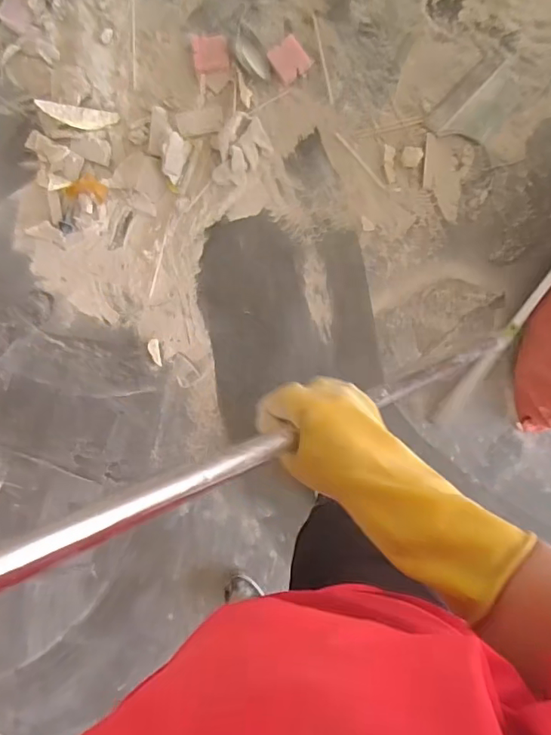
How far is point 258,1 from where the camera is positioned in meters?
1.071

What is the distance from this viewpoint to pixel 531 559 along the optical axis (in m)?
0.332

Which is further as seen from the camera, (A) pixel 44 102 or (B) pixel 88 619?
(B) pixel 88 619

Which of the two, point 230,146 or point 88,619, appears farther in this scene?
point 88,619

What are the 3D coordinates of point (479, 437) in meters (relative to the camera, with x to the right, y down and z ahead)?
(0.441, 0.151, 1.103)

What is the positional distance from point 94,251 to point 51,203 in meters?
0.136

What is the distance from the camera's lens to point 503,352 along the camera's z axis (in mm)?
1056

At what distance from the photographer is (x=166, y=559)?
1.198 metres

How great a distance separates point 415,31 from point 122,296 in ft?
2.729

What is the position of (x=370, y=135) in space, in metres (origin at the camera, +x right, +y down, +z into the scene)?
(0.200, -0.485, 1.069)

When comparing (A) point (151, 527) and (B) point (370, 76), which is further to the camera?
(A) point (151, 527)

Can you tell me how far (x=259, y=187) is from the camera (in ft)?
3.610

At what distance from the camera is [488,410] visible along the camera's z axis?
1.093 meters

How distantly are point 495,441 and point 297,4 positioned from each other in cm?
101.2

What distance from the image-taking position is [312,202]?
43.45 inches

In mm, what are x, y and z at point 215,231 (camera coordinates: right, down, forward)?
(-131, -297, 1114)

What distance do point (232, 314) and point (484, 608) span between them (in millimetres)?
888

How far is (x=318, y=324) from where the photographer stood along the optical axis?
1.131 metres

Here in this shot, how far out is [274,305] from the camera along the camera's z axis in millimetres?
1133

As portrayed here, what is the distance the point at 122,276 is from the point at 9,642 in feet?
3.033

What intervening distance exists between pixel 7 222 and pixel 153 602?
95.0cm
